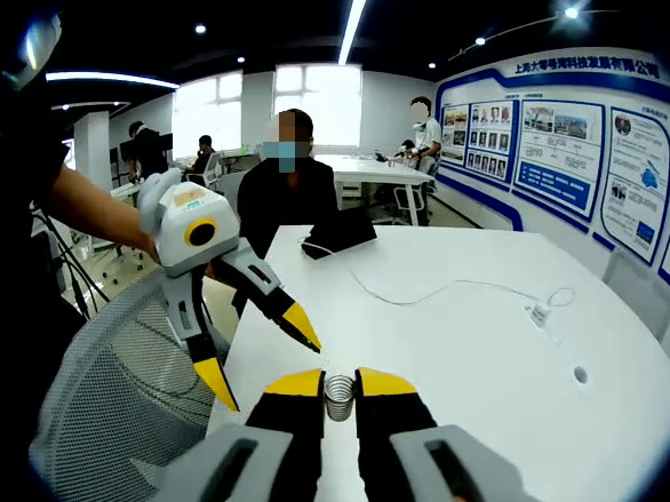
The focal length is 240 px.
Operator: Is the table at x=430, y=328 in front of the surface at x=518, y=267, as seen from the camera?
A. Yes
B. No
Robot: A
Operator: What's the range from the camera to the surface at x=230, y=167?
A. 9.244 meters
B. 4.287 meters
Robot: B
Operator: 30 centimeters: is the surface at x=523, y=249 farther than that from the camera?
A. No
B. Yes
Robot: B
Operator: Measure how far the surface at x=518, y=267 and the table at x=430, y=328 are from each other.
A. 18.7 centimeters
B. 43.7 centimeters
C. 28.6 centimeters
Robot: B
